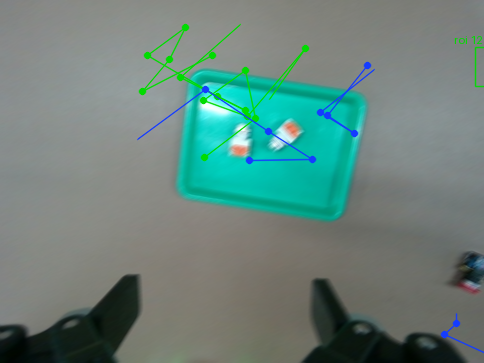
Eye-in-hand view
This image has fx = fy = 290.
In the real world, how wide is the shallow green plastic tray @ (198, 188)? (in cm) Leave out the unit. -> 34.0
